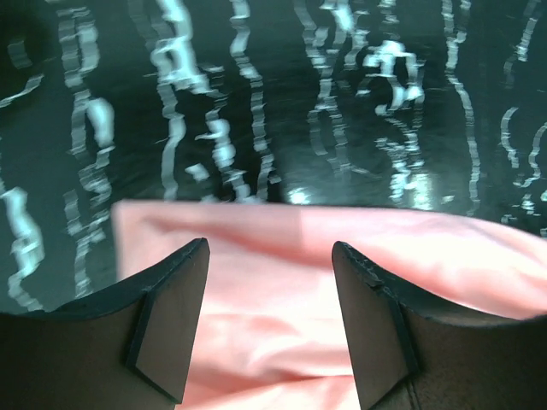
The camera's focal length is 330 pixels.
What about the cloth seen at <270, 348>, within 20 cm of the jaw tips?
Yes

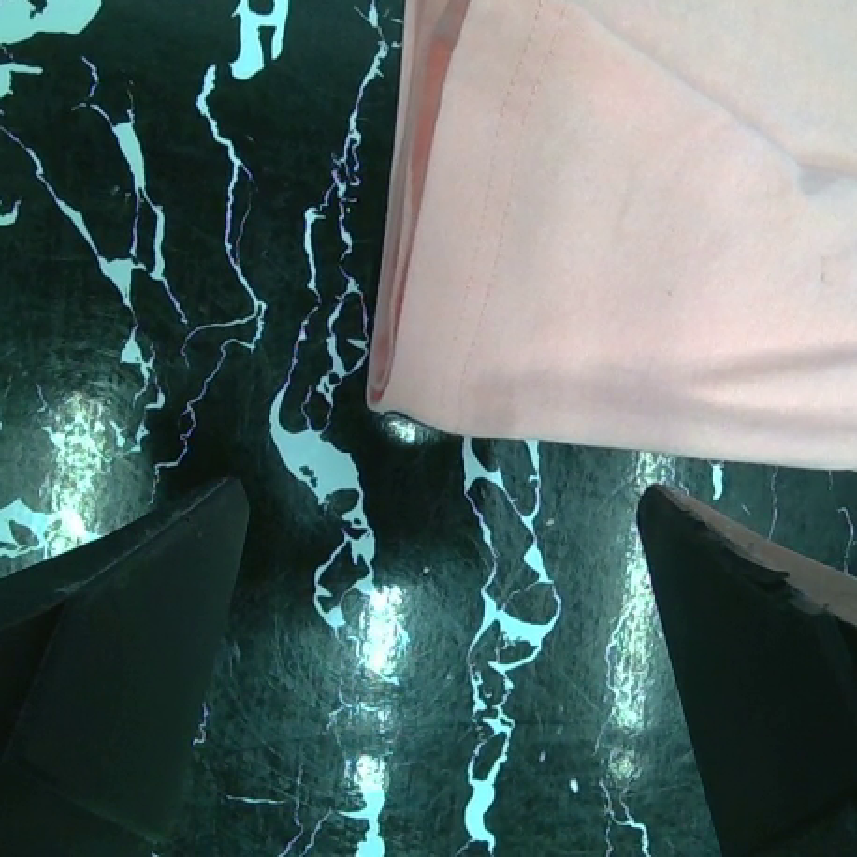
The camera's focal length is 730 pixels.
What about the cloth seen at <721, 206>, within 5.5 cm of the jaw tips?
No

